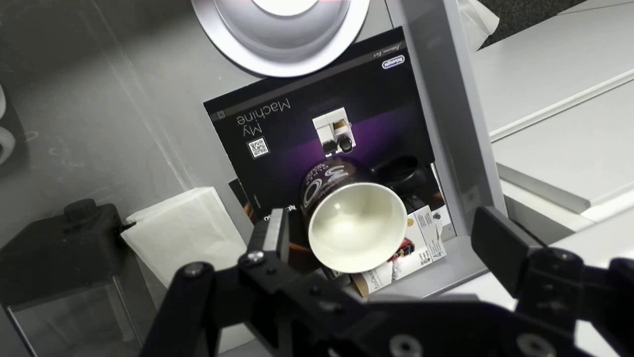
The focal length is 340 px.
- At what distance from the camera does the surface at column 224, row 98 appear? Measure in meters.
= 0.333
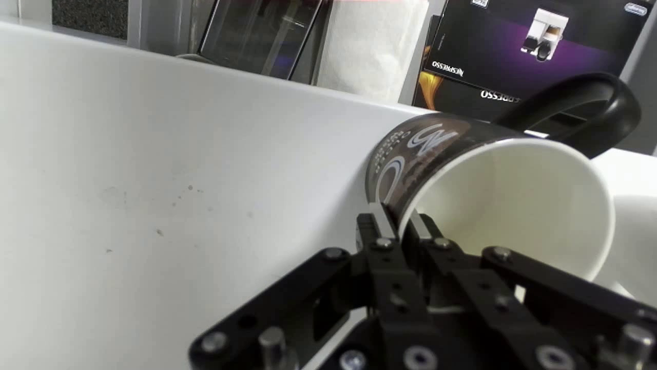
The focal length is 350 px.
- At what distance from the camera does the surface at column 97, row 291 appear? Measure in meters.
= 0.254
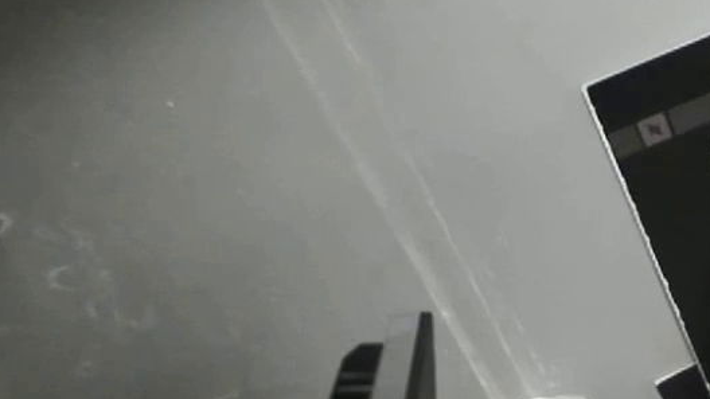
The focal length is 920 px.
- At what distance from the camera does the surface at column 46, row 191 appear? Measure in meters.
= 0.259
